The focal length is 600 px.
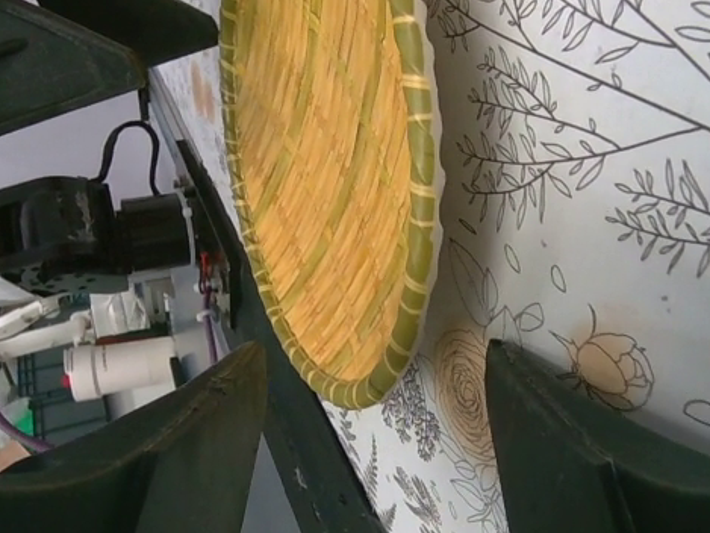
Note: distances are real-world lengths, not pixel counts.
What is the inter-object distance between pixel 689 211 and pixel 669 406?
0.04 metres

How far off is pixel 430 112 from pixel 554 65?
26 millimetres

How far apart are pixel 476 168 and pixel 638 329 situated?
0.06 metres

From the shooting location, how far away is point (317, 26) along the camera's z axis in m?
0.20

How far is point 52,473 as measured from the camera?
0.07m

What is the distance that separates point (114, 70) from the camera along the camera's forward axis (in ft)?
0.64

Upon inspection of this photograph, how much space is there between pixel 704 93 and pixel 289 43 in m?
0.16

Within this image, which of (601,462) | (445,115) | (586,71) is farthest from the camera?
(445,115)

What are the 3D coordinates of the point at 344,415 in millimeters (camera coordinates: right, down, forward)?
(-5, 67, 268)

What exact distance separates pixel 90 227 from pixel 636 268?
412mm

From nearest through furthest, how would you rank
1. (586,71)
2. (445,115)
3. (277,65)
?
(586,71) < (445,115) < (277,65)

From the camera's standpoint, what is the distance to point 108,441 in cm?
8.5

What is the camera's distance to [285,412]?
0.37 m

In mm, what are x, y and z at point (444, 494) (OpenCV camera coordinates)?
(29, 74, 191)

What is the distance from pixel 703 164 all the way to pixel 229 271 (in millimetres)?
370

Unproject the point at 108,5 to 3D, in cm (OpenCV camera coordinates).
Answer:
(-11.3, -12.0, 27.9)

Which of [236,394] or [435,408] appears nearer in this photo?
[236,394]

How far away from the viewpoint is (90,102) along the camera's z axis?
0.663ft

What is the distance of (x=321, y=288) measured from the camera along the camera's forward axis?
0.23 m

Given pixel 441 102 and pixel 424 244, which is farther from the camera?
pixel 441 102

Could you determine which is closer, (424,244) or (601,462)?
(601,462)

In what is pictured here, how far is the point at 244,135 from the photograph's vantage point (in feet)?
0.88

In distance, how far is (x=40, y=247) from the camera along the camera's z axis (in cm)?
42.0
